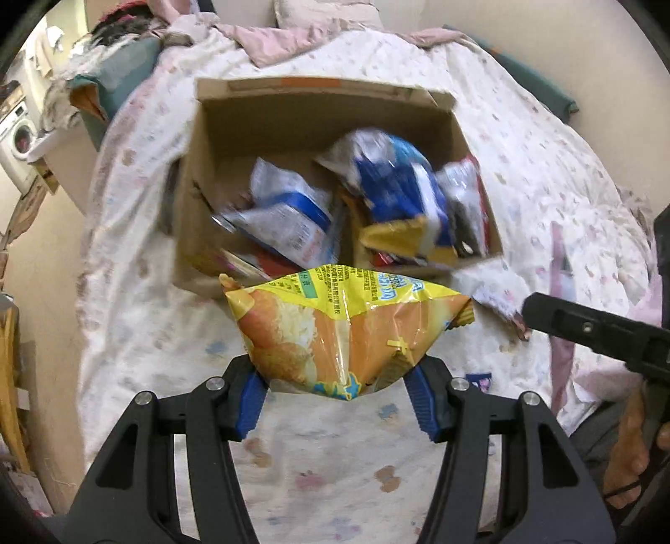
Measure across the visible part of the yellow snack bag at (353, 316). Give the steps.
Actual span: about 5.2 cm
Endpoints: (339, 265), (374, 391)
Span in pixels = sqrt((374 - 339)^2 + (391 - 265)^2) = 131 px
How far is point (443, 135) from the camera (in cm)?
26.3
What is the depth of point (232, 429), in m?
0.060
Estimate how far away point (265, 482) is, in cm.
15.8
